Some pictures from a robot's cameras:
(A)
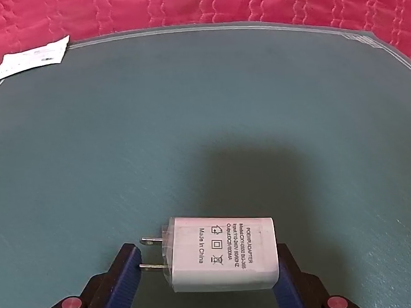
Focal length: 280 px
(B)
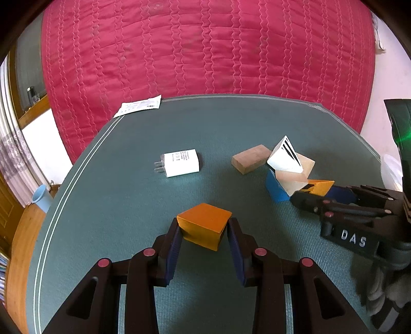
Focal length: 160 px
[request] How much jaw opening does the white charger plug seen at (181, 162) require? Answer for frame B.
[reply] 0.031 metres
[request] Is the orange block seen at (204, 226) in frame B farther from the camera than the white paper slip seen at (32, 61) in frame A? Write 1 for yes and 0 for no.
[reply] 0
